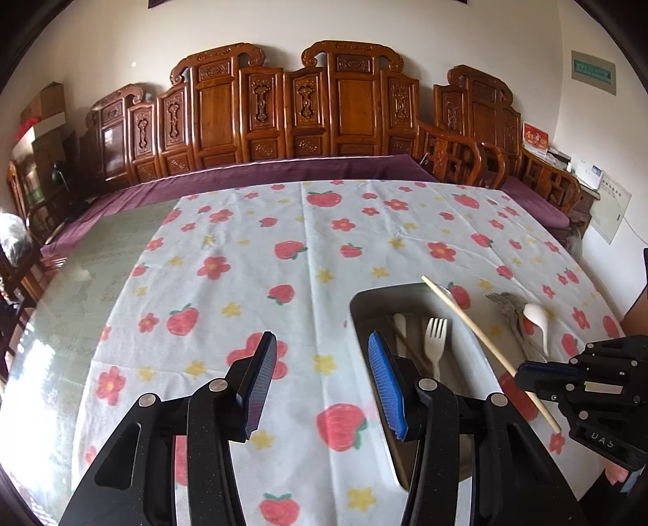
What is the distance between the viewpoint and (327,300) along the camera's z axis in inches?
12.67

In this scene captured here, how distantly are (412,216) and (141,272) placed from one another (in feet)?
1.770

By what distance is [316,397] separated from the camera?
0.228 meters

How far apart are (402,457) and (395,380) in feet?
0.544

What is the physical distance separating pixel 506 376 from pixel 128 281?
1.958ft

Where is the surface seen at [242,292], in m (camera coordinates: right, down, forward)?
(-0.112, 0.024, 0.332)

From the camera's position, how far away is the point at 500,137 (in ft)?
3.563

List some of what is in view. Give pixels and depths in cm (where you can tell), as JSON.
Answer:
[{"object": "tray", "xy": [357, 308]}, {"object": "purple cushion", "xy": [284, 169], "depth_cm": 99.2}, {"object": "chopstick", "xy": [479, 334]}]

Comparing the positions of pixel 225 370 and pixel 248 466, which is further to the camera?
pixel 225 370

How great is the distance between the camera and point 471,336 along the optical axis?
21.7 centimetres

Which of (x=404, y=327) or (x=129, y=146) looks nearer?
(x=404, y=327)

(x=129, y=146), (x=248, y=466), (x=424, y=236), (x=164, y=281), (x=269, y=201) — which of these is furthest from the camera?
(x=129, y=146)

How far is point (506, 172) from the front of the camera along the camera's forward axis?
682 mm

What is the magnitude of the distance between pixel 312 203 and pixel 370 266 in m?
0.223

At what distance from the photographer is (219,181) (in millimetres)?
930

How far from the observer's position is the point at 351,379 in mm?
243

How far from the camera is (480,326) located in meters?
0.284

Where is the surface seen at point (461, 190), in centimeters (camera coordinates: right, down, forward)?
(40.0, -24.6, 61.5)
